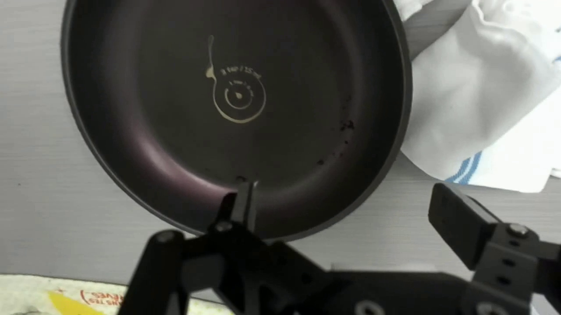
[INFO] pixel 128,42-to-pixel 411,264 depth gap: 7.8 cm
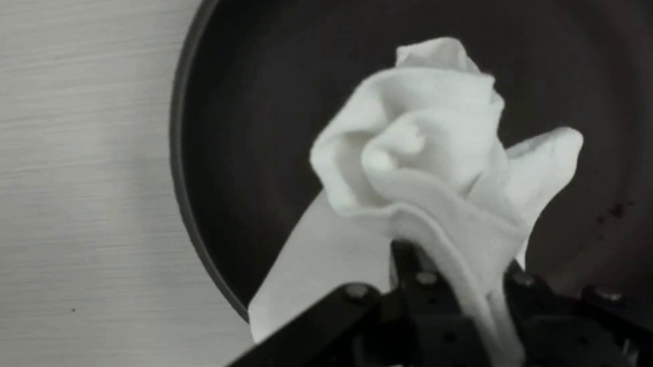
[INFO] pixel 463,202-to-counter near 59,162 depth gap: 22.8 cm
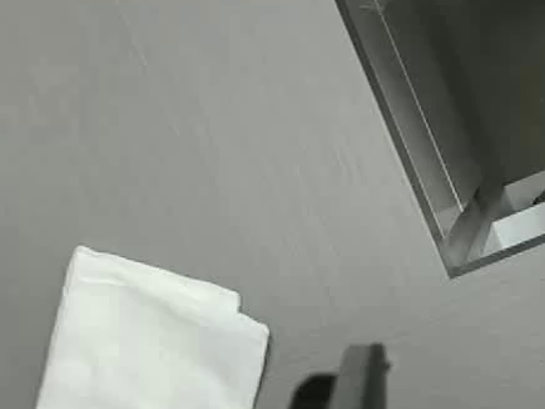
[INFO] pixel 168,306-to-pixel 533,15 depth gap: 79.4 cm
